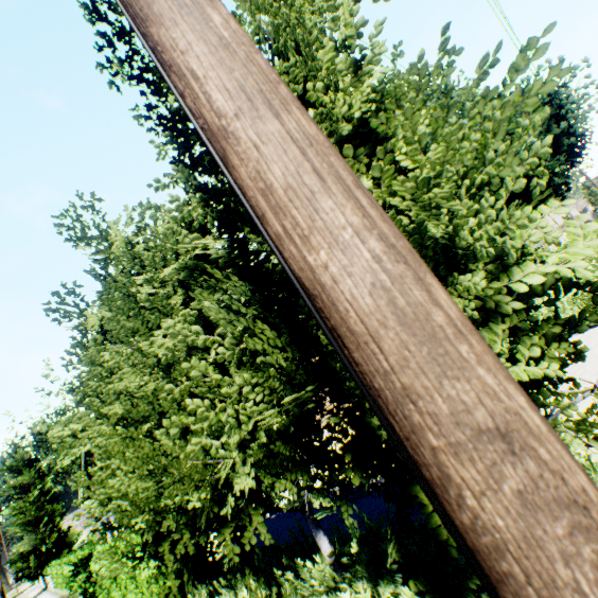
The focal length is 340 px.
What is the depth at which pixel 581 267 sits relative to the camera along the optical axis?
194cm

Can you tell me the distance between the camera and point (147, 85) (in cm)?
334

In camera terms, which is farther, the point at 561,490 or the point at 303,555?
the point at 303,555

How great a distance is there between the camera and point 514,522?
1.52 feet

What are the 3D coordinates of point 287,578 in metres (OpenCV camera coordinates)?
(-0.15, 3.62, 4.50)

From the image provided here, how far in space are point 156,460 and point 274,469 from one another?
1760 mm

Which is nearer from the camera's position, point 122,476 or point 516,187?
point 516,187

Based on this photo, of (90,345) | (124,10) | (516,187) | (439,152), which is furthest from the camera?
(90,345)

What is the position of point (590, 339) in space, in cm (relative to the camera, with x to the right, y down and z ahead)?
(917, 128, 1104)

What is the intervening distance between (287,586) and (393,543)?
2615 mm

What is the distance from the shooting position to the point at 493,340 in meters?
1.92

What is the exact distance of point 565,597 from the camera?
44 cm

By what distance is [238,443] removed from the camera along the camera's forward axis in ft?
14.1

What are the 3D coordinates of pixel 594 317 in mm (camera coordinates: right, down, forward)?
(1857, 115, 2202)

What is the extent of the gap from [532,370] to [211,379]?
289 centimetres

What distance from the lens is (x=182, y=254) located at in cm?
387

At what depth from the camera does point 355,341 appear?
0.56 metres

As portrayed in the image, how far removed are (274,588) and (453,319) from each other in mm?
6039

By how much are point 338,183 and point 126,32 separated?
403cm

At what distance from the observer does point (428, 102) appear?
1233 inches

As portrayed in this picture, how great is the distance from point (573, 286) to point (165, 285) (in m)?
3.83

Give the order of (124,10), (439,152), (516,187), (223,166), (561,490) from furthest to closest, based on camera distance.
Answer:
(439,152)
(516,187)
(124,10)
(223,166)
(561,490)

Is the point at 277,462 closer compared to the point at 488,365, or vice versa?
the point at 488,365
